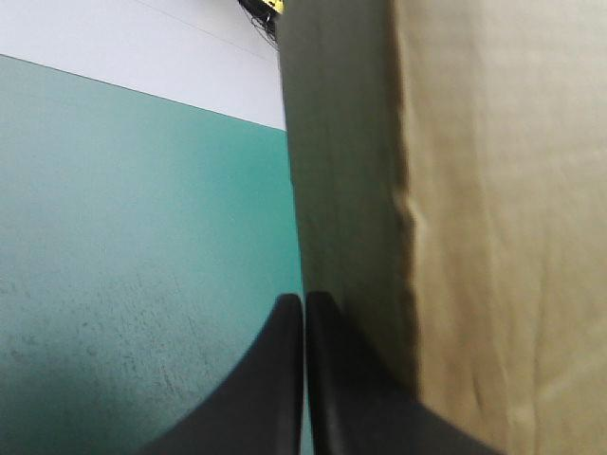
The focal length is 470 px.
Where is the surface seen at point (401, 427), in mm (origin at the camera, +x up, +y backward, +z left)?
(-30, -63, -14)

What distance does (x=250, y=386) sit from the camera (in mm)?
76

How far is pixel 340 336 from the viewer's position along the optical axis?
0.09m

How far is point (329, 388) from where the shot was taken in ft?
0.25

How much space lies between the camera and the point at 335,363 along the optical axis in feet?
0.27

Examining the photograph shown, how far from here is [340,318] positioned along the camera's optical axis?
9.9 centimetres

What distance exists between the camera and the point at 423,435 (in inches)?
2.40

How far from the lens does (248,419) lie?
6.6 cm

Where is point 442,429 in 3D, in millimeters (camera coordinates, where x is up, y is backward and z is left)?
(-30, -63, -19)

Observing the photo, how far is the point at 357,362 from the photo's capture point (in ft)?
0.27

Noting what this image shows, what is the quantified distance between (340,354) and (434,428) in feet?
0.08

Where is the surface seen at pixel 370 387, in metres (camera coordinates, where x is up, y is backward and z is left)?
(-0.029, -0.075, -0.011)

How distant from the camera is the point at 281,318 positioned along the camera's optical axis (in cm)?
10.0
